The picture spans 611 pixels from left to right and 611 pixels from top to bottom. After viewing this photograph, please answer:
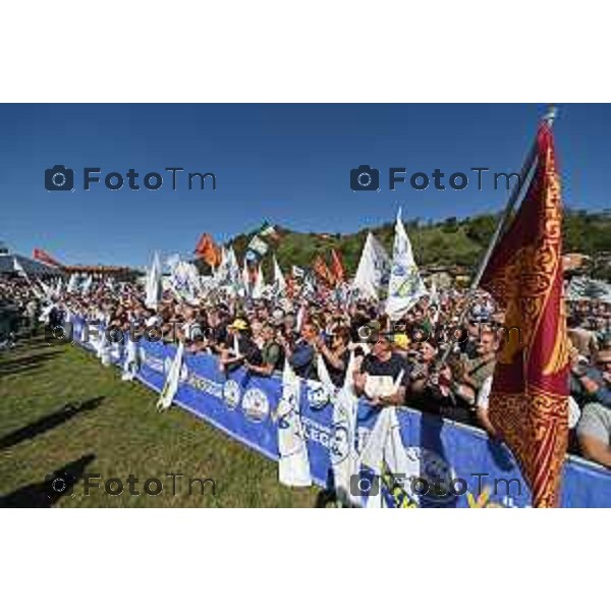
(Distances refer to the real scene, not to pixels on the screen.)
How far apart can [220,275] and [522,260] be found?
14.0 meters

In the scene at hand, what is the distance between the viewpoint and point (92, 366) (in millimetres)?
15836

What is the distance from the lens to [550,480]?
370 cm

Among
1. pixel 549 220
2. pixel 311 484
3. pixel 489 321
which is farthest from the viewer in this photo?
pixel 489 321

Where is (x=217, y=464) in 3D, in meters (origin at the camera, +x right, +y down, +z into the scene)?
(-1.08, 1.96, 7.56)

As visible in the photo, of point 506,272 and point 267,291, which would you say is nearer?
point 506,272

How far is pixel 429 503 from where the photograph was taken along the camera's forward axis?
5582mm

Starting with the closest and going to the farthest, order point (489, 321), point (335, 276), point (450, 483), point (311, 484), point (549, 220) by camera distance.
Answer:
1. point (549, 220)
2. point (450, 483)
3. point (311, 484)
4. point (489, 321)
5. point (335, 276)

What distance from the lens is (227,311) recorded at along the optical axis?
43.4 ft

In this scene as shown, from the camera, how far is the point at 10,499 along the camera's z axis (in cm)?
657

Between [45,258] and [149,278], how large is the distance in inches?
719

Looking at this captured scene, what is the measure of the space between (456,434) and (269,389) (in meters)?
2.96

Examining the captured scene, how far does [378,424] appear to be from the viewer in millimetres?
5852

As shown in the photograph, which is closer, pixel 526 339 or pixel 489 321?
pixel 526 339

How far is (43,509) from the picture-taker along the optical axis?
6203 mm

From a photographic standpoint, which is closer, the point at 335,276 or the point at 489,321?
the point at 489,321

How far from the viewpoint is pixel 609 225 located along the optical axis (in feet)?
97.0

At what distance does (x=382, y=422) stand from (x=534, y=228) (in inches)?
101

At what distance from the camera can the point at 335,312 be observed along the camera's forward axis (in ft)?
38.6

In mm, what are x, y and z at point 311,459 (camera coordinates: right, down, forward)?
(62, 1714, 6828)

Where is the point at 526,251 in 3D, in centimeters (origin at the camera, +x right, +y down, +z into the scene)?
(143, -35, 396)

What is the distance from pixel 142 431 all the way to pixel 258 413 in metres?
2.38

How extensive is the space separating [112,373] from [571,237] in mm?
23259
